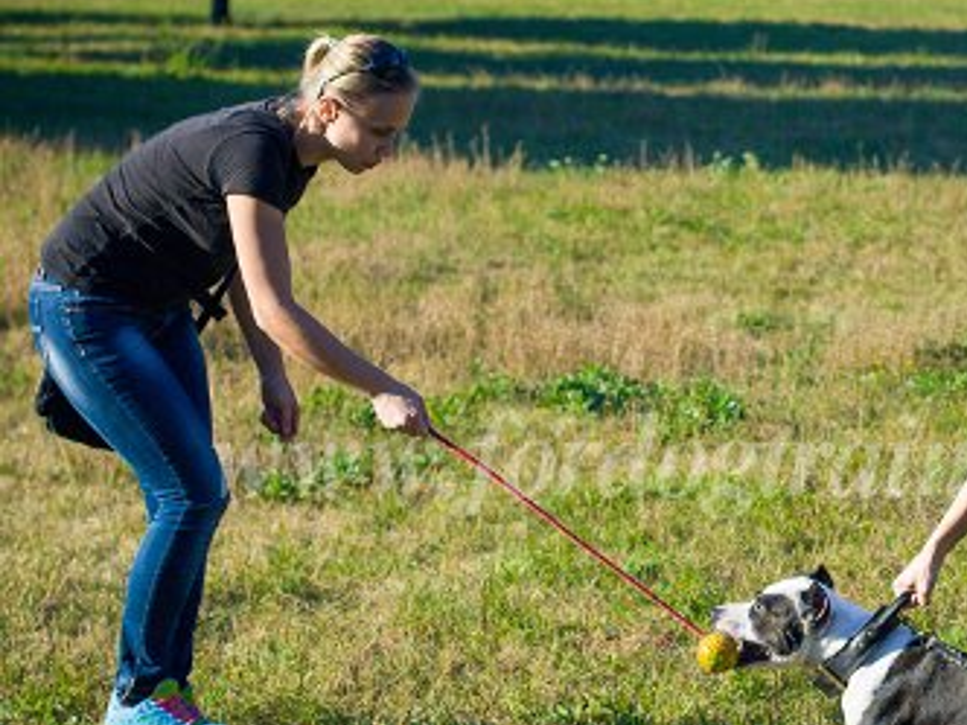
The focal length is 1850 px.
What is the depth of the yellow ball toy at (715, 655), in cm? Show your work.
Edges: (696, 652), (739, 652)
Real size ≈ 13.5 cm
Apparent size = 739 - 696 = 43 px
Depth = focal length · real size / apparent size = 1850 · 13.5 / 43 = 580.8 cm
